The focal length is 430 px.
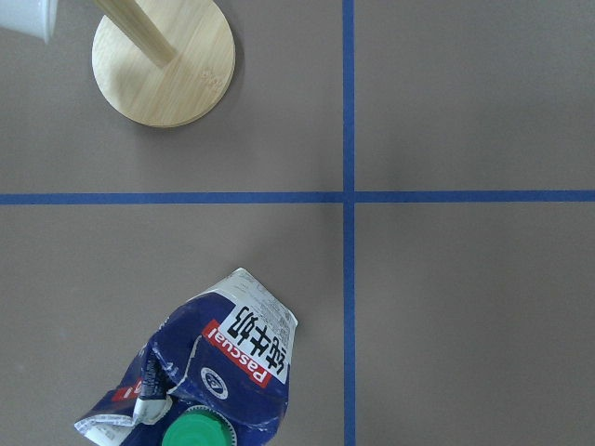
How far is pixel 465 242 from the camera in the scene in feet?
1.240

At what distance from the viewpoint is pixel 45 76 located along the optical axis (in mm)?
395

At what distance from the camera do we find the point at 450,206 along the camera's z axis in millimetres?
378

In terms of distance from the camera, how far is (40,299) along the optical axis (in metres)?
0.396

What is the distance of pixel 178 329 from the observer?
0.710 ft

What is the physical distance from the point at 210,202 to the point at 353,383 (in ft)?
0.675

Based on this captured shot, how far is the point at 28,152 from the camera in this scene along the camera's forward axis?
1.298 ft

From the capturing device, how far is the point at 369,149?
38.1cm

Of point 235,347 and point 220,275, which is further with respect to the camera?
point 220,275

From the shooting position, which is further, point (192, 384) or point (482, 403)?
point (482, 403)

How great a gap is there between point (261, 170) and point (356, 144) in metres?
0.087

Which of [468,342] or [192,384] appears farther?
[468,342]

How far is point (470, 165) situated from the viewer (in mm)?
377

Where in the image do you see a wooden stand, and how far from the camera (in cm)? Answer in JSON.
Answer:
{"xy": [163, 60], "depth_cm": 36.8}

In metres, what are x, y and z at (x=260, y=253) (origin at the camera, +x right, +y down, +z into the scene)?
(-0.033, 0.025, 0.386)

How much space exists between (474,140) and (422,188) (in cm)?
6.1

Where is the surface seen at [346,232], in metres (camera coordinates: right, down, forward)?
(0.043, 0.006, 0.383)

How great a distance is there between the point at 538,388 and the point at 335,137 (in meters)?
0.283

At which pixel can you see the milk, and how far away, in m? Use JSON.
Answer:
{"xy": [209, 371], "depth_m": 0.212}
